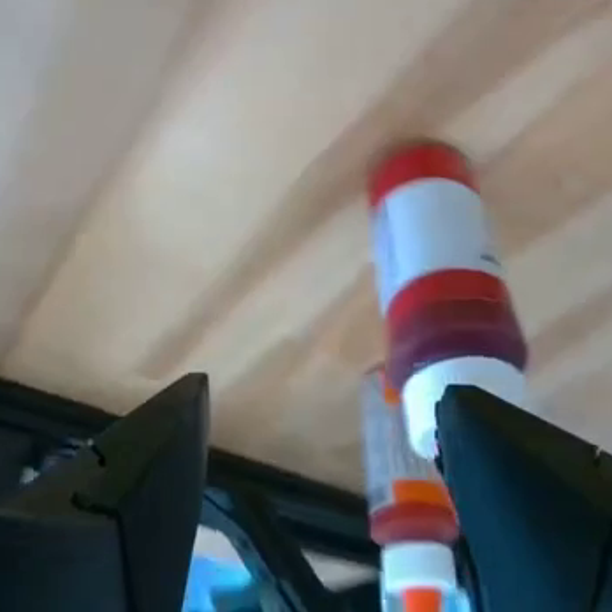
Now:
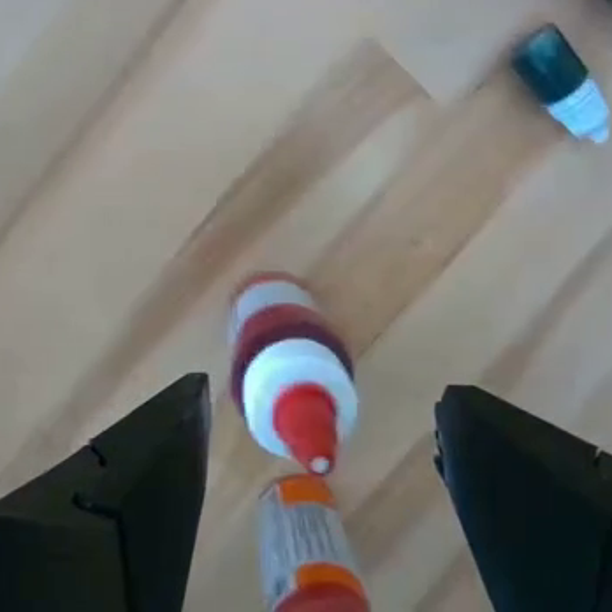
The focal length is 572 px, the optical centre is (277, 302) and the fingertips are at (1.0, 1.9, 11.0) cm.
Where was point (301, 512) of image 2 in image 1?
[399, 420]
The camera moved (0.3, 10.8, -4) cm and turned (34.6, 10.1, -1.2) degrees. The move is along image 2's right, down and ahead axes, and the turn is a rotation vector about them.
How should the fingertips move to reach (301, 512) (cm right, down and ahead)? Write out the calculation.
Match in image 1: (399, 420)
Lens distortion: small
With the camera's turn undone = (399, 420) rotated by (-34.6, -10.1, 1.2) degrees = (313, 892)
Shift in y = 892 - 512 = 380 px
Pixels from centre = 892 - 302 = 590 px
Depth = (focal length * move down - pixels from centre * move ahead) / shift = (572 * 10.8 - 590 * (-4)) / 380 = (6177.6 - (-2360)) / 380 = 8537.6 / 380 = 22.5 cm
Right of the camera = (x - centre x) * depth / focal length = (301 - 277) * 22.5 / 572 = 0.9 cm
Down from the camera = (y - centre y) * depth / focal length = (512 - 302) * 22.5 / 572 = 8.3 cm
From the fingertips = (right, down, depth) - fingertips = (0.9, 8.3, 22.5) - (1.0, 1.9, 11.0) = (-0.1, 6.4, 11.5) cm
Between the fingers? no
